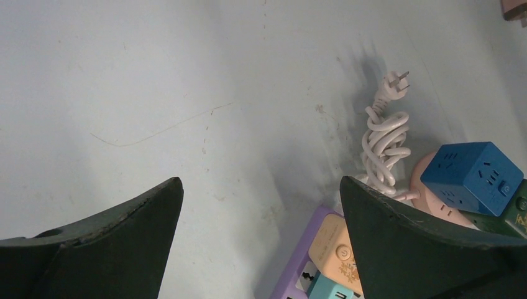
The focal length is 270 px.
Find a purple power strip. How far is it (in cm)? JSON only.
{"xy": [284, 283], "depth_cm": 31.6}
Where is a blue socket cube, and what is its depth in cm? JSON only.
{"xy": [471, 175], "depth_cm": 27.3}
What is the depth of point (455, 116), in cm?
37.7
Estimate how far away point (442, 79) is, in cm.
37.5
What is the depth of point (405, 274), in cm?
8.0
